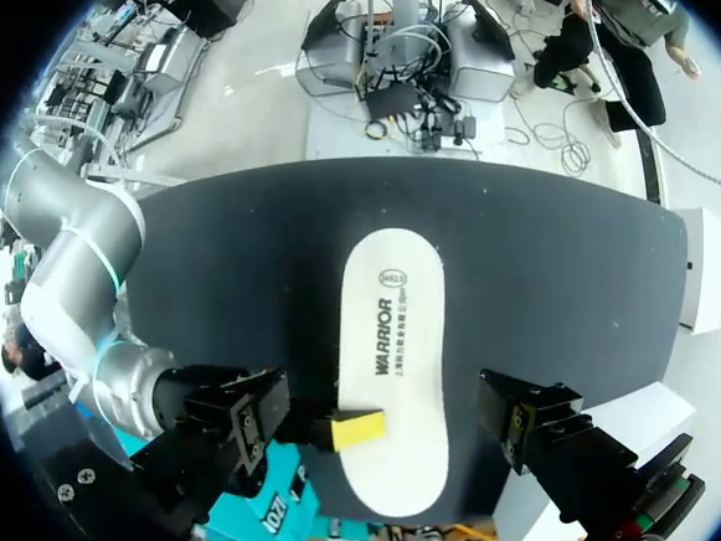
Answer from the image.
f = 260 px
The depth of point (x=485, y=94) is 77.4 centimeters.
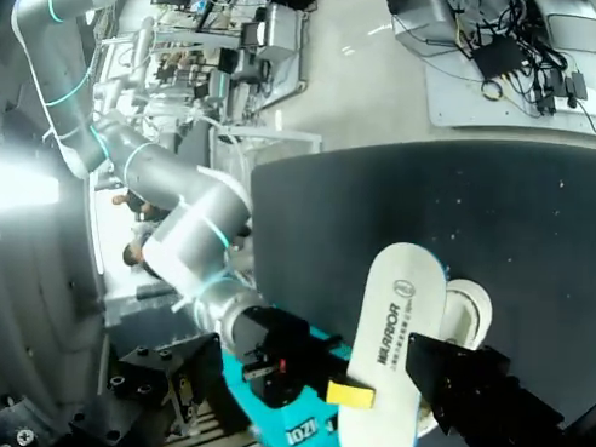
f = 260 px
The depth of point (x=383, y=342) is 17.1 centimeters.
